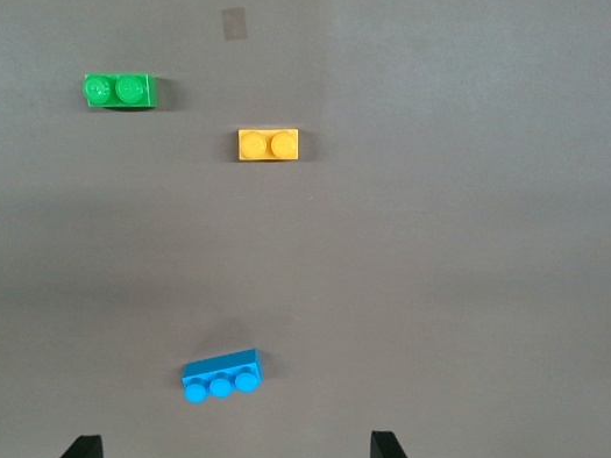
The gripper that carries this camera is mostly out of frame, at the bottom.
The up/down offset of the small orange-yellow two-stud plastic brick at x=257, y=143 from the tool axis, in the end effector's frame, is 167 millimetres up.
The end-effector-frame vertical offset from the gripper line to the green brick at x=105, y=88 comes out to 216 millimetres up.
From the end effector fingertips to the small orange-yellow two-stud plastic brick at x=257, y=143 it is 356 millimetres.
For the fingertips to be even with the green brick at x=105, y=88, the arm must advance 294 millimetres.
